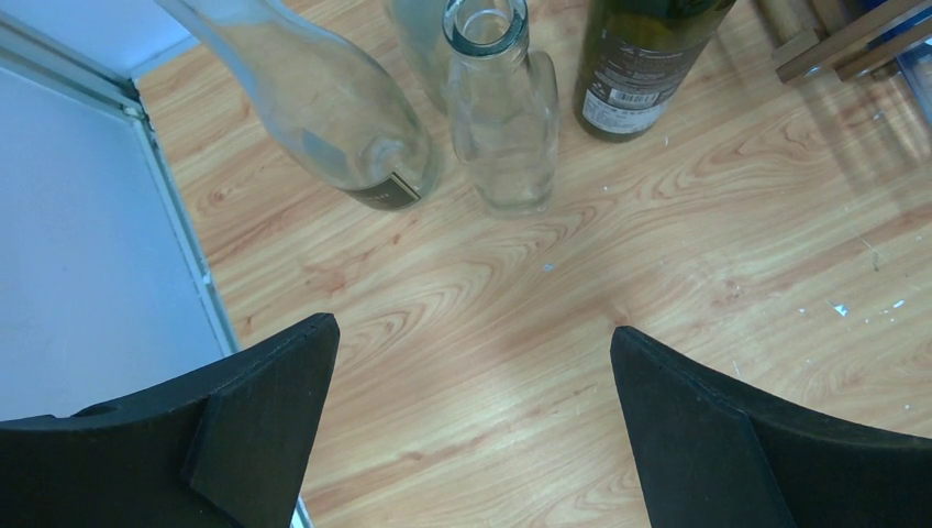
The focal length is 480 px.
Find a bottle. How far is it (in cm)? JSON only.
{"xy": [334, 110], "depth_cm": 25.4}
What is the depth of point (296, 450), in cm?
11.9
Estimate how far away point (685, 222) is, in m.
0.394
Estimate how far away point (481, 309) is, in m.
0.412
